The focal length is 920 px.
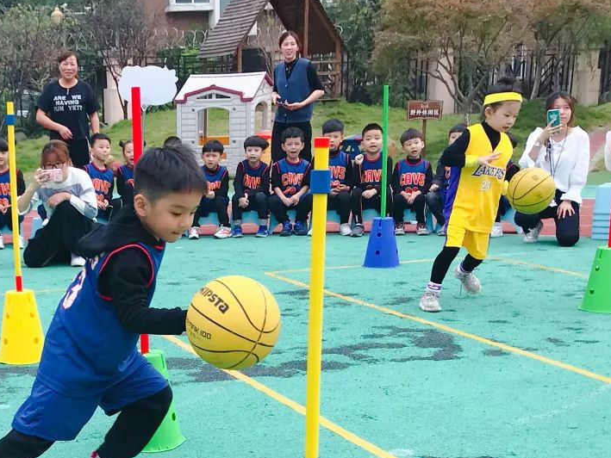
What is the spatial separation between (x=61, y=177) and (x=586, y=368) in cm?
588

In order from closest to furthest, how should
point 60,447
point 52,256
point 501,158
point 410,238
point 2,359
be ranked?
point 60,447 → point 2,359 → point 501,158 → point 52,256 → point 410,238

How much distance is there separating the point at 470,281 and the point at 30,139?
68.8 ft

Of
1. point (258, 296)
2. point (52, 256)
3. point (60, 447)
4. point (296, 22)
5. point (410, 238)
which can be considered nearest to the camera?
point (258, 296)

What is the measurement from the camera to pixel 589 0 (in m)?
22.9

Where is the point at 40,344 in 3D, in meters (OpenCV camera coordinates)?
(-1.81, 0.79, 6.22)

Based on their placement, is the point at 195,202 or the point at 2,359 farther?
the point at 2,359

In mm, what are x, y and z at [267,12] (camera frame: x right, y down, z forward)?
(-1150, -6511, 28064)

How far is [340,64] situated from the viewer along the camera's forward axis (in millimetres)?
30172

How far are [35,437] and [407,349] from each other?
11.3ft

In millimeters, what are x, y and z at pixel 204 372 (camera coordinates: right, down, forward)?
(-672, 957, 6107)

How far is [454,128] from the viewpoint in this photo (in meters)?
10.6

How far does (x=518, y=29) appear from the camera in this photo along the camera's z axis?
77.5 ft

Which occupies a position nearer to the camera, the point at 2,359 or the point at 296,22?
the point at 2,359

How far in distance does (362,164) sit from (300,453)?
869 centimetres

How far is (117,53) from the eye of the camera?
3008 centimetres

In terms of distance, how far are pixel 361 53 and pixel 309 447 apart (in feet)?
99.8

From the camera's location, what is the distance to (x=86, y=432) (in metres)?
4.91

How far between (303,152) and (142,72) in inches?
270

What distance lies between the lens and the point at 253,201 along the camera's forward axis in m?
13.1

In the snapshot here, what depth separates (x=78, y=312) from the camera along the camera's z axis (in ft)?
12.0

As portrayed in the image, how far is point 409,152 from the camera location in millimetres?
12851
